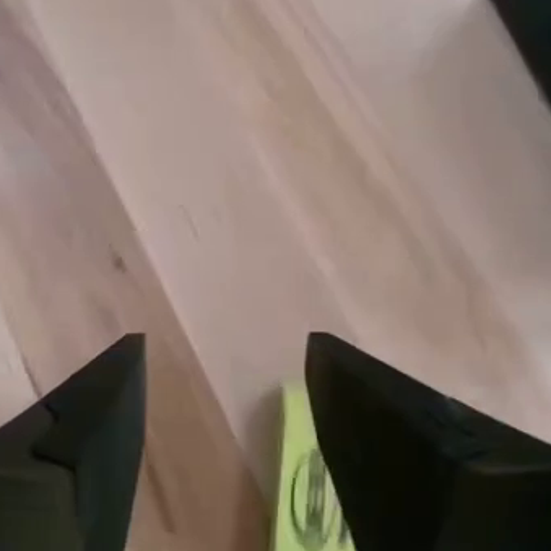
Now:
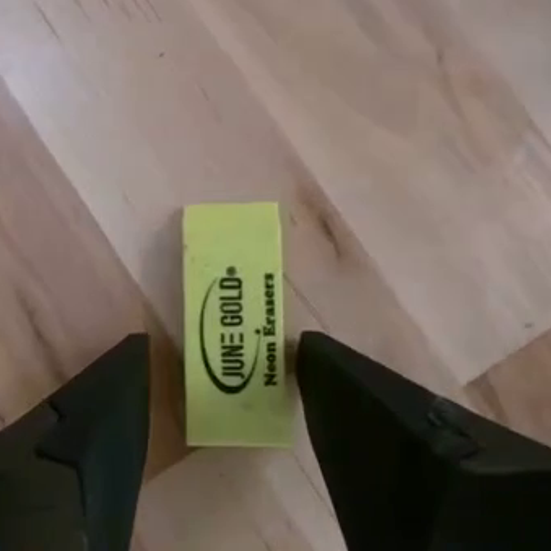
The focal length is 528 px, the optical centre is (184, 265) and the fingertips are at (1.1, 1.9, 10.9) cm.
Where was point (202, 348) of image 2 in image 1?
[292, 512]
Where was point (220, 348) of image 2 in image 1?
[305, 513]
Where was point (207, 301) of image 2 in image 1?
[298, 471]
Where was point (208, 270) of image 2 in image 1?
[301, 446]
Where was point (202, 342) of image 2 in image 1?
[292, 506]
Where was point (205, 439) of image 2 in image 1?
out of view
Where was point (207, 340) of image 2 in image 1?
[296, 505]
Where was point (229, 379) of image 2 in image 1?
[311, 538]
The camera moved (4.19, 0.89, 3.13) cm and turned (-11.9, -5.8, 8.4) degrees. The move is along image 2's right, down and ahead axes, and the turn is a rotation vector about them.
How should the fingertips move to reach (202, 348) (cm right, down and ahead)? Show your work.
In image 1: (292, 512)
Lens distortion: small
Without the rotation = (292, 512) rotated by (11.9, 5.8, -8.4) degrees = (366, 373)
Parallax in x = 366 − 202 = 164 px
Pixels from centre = 366 − 184 = 182 px
Depth = (focal length × move right − pixels from centre × move ahead) / parallax = (528 × 4.19 − 182 × 3.13) / 164 = (2212.32 − 569.66) / 164 = 1642.66 / 164 = 10.0 cm
Right of the camera = (x − centre x) × depth / focal length = (202 − 184) × 10.0 / 528 = 0.3 cm
Down from the camera = (y − centre y) × depth / focal length = (348 − 265) × 10.0 / 528 = 1.6 cm
From the fingertips = (right, down, depth) − fingertips = (0.3, 1.6, 10.0) − (1.1, 1.9, 10.9) = (-0.8, -0.3, -0.9) cm
Would closing now pinch that exact spot? yes
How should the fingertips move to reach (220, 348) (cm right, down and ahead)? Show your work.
In image 1: (305, 513)
Lens distortion: small
Without the rotation = (305, 513) rotated by (11.9, 5.8, -8.4) degrees = (379, 372)
Parallax in x = 379 − 220 = 159 px
Pixels from centre = 379 − 184 = 195 px
Depth = (focal length × move right − pixels from centre × move ahead) / parallax = (528 × 4.19 − 195 × 3.13) / 159 = (2212.32 − 610.35) / 159 = 1601.97 / 159 = 10.1 cm
Right of the camera = (x − centre x) × depth / focal length = (220 − 184) × 10.1 / 528 = 0.7 cm
Down from the camera = (y − centre y) × depth / focal length = (348 − 265) × 10.1 / 528 = 1.6 cm
From the fingertips = (right, down, depth) − fingertips = (0.7, 1.6, 10.1) − (1.1, 1.9, 10.9) = (-0.4, -0.3, -0.8) cm
Would closing now pinch that exact spot? yes
